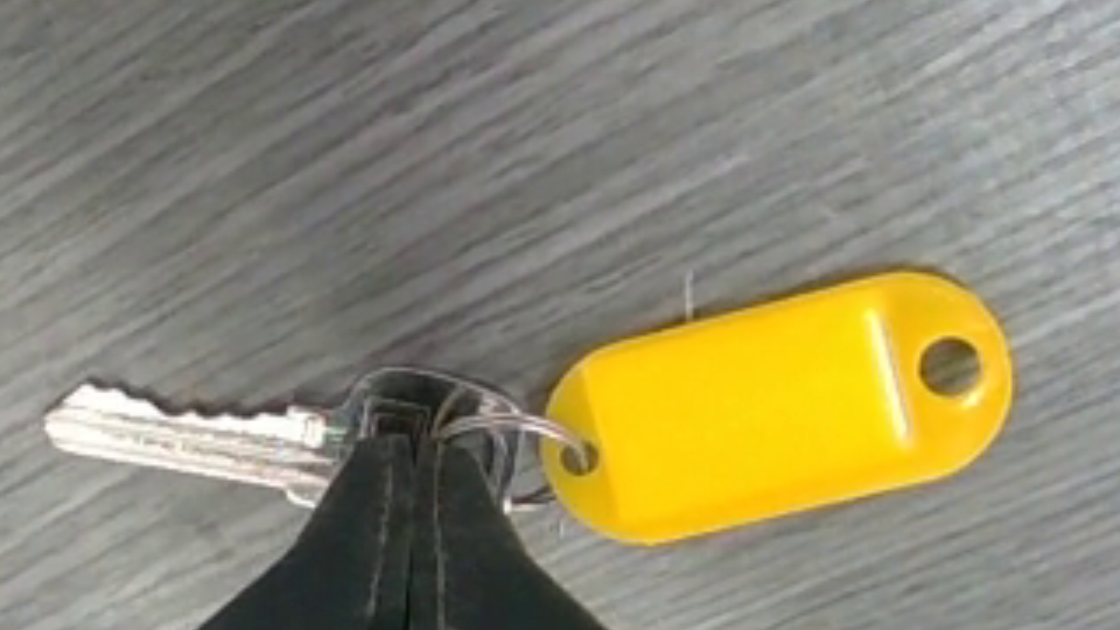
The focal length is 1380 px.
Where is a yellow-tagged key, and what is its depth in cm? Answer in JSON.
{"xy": [852, 390], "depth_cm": 14.4}
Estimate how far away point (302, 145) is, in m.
0.140
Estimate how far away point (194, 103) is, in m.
0.139
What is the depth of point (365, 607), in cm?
9.6
